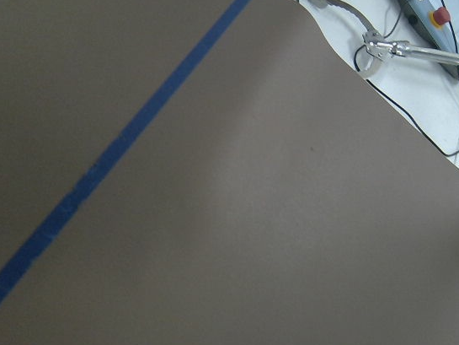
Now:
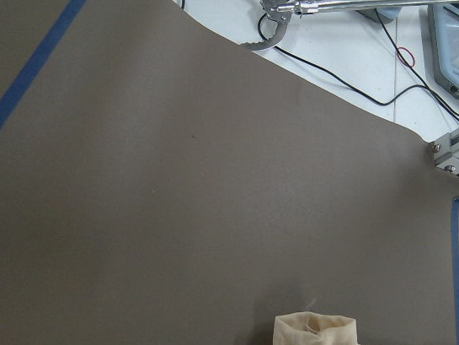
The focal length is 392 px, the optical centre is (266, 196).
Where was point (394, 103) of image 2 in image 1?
[455, 156]
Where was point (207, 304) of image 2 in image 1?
[302, 301]
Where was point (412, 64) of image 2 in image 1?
out of view
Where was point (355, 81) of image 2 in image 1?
[427, 127]
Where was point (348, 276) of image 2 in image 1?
[414, 307]
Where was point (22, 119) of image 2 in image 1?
[185, 96]
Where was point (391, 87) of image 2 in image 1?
[455, 140]
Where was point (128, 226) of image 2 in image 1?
[252, 214]
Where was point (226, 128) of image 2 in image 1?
[337, 147]
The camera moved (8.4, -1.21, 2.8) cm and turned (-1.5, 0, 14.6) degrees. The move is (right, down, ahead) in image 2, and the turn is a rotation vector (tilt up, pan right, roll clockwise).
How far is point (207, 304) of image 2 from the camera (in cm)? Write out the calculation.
Same point in image 1: (302, 301)
Lens distortion: small
Without the rotation = (302, 301) rotated by (1.5, 0, -14.6) degrees = (326, 278)
Parallax in x = 326 - 207 = 119 px
Pixels from centre = 326 - 266 = 60 px
Depth = (focal length · move right - pixels from centre · move ahead) / parallax = (392 · 8.4 - 60 · 2.8) / 119 = (3292.8 - 168) / 119 = 3124.8 / 119 = 26.3 cm
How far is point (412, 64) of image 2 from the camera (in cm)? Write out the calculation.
Same point in image 1: out of view, so can't triangulate
Estimated depth ≈ 68.7 cm
